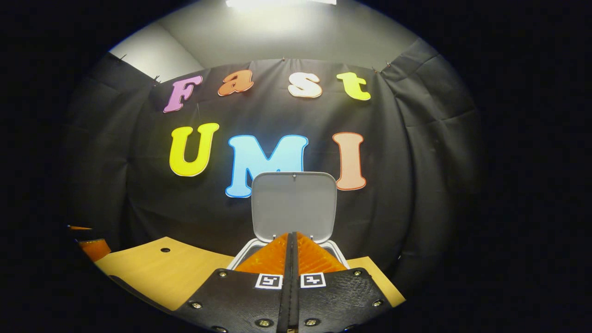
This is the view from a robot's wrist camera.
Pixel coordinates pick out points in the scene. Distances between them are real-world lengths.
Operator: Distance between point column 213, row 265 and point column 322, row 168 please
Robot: 0.68m.
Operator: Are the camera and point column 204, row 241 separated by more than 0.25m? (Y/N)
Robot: Y.
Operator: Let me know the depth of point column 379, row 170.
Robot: 0.61m.
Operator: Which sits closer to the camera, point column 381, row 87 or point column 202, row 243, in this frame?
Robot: Point column 202, row 243.
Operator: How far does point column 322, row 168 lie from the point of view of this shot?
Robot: 0.61m.
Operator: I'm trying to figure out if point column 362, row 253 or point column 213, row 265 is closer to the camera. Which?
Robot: Point column 213, row 265.
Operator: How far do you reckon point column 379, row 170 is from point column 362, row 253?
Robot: 0.48m.
